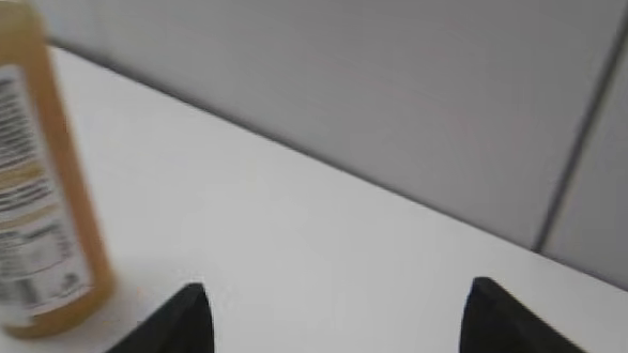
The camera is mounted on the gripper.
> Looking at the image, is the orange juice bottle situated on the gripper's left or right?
left
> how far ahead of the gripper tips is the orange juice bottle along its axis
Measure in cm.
8.6
